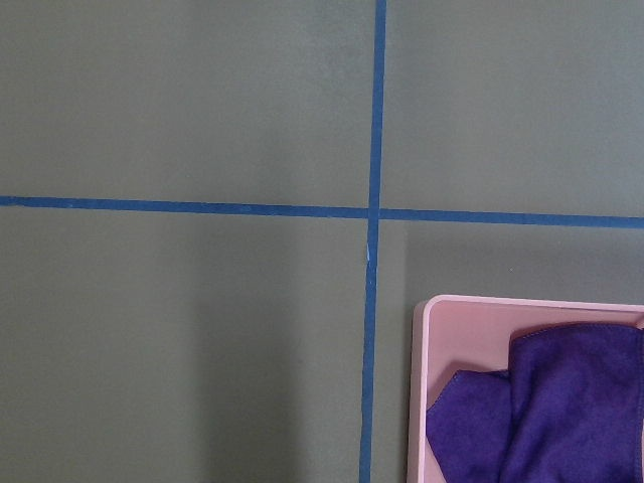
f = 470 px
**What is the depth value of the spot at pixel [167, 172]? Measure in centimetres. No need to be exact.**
It's roughly 45 cm from the lens.

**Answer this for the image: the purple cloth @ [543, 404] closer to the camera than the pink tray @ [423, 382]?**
no

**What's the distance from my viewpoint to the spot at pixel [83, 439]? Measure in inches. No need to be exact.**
Roughly 17 in.

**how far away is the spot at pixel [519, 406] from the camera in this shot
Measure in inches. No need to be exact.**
Somewhere near 16 in.

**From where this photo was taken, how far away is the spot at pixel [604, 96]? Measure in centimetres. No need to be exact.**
Roughly 44 cm from the viewpoint.

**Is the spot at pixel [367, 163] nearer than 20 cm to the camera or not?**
no

